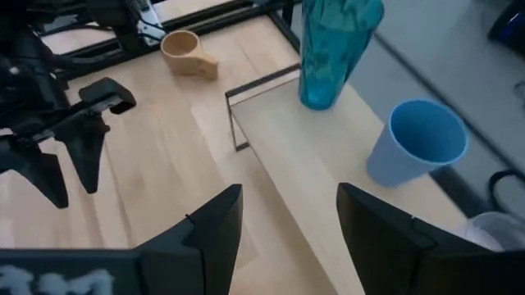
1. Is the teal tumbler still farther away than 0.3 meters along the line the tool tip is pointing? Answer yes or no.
no
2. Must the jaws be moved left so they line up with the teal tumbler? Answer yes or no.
no
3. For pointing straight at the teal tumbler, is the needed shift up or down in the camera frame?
up
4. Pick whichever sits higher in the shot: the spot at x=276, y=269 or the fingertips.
the fingertips
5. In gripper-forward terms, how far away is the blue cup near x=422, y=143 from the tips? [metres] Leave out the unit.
0.220
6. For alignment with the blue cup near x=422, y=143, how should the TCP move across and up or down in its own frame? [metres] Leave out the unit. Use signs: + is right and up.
(0.190, -0.056)
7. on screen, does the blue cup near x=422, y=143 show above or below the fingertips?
above
